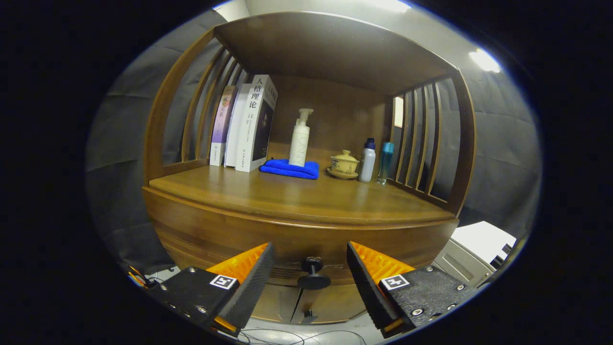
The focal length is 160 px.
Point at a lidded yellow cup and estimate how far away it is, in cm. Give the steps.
Location: (344, 163)
Edges: (331, 159), (357, 171)
Size in the image = √((357 - 331)² + (171 - 159)²) = 29 px
True size ≈ 7.6 cm
Depth = focal length · true size / size in the image = 160 · 7.6 / 29 = 41.9 cm
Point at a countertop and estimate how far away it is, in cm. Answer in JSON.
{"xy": [297, 196], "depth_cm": 22.5}
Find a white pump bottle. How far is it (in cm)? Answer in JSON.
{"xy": [300, 139], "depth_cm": 38.0}
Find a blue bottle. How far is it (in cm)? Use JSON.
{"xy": [384, 162], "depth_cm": 43.3}
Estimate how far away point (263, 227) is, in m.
0.154
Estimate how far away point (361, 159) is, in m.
0.416
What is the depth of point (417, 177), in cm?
32.8
